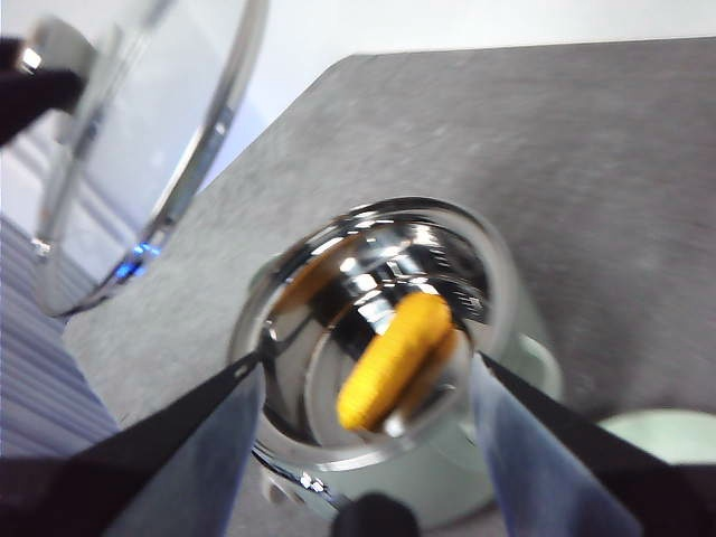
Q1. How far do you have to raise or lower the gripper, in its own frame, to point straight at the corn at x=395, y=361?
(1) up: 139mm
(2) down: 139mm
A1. 2

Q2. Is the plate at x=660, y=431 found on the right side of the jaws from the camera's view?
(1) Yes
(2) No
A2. 1

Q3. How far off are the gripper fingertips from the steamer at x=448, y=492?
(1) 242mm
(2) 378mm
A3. 1

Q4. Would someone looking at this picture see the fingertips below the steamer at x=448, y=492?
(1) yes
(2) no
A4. 2

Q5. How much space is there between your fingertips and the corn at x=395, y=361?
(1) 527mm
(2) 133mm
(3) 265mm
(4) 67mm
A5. 3

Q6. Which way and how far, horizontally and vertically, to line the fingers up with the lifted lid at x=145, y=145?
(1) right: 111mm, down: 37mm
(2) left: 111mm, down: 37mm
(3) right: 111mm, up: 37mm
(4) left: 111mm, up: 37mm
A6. 4

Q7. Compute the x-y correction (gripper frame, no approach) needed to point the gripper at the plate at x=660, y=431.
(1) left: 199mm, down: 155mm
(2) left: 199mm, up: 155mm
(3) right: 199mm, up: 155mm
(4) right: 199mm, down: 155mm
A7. 4

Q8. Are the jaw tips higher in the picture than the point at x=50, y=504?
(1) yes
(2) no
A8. 1

